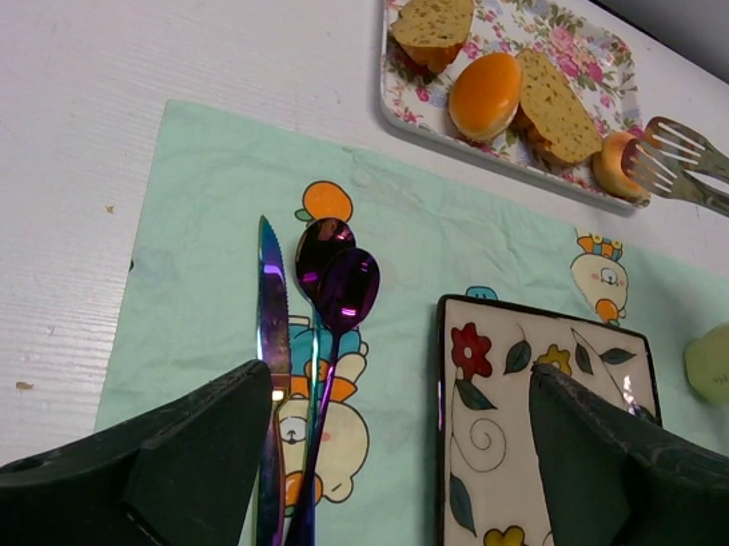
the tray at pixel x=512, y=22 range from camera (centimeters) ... 50.7
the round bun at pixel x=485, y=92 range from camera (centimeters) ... 40.2
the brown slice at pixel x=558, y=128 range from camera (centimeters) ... 45.8
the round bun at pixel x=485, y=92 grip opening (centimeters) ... 5.5
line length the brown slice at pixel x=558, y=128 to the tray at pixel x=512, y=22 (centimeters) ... 13.5
